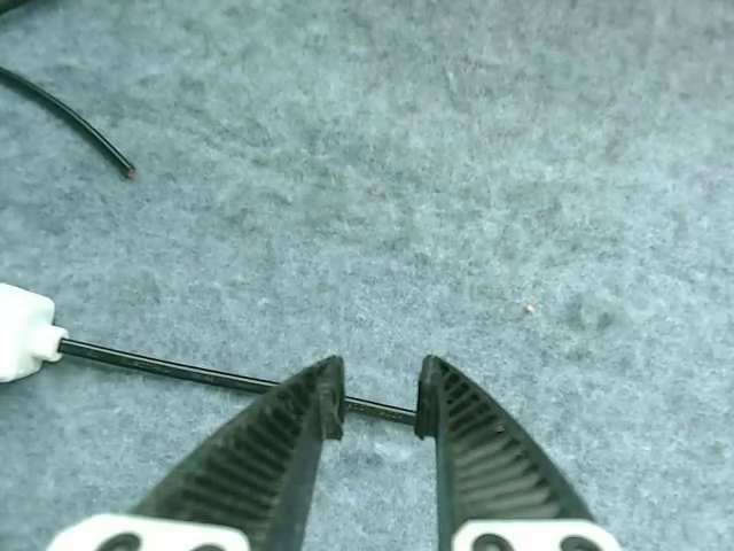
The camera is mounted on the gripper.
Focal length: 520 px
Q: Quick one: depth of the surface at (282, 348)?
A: 18.5 centimetres
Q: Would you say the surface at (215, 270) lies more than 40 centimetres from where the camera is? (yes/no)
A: no
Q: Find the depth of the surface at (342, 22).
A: 19.3 centimetres
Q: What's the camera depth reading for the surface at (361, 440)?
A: 18.5 centimetres
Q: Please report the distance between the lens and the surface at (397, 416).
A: 18.5 centimetres
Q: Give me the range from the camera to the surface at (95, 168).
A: 18.3 centimetres
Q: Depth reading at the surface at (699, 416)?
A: 19.2 centimetres
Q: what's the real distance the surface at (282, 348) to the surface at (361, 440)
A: 4.3 centimetres
